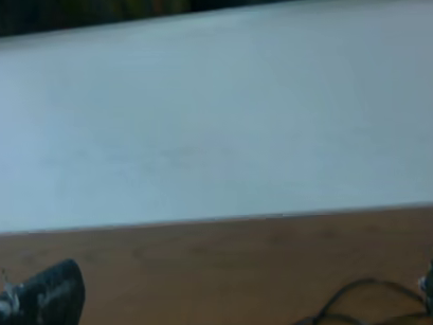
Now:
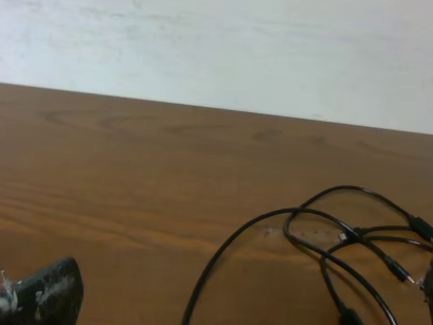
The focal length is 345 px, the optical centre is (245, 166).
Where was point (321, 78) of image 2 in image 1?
[320, 175]
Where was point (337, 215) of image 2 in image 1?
[356, 314]
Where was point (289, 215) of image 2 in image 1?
[311, 324]
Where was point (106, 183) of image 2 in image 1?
[146, 318]
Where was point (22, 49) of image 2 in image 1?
[61, 199]
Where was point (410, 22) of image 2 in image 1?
[385, 115]
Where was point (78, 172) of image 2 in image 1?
[121, 310]
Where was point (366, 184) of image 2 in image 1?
[381, 272]
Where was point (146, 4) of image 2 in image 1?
[158, 146]
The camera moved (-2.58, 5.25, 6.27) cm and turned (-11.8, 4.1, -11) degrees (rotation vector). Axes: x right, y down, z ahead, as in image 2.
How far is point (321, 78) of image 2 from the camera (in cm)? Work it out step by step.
In image 1: (320, 175)
Lens distortion: small
With the camera's turn undone = (320, 175) rotated by (11.8, -4.1, 11) degrees = (299, 116)
Shift in y = 116 − 78 = 38 px
Pixels from centre = 116 − 166 = -50 px
Depth = (focal length × move down − pixels from centre × move ahead) ÷ shift = (345 × 5.25 − (-50) × 6.27) ÷ 38 = (1811.25 − (-313.5)) ÷ 38 = 2124.75 ÷ 38 = 55.9 cm
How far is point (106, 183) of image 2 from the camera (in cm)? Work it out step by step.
In image 1: (146, 318)
Lens distortion: small
With the camera's turn undone = (146, 318) rotated by (11.8, -4.1, 11) degrees = (106, 220)
Shift in y = 220 − 183 = 37 px
Pixels from centre = 220 − 166 = 54 px
Depth = (focal length × move down − pixels from centre × move ahead) ÷ shift = (345 × 5.25 − 54 × 6.27) ÷ 37 = (1811.25 − 338.58) ÷ 37 = 1472.67 ÷ 37 = 39.8 cm
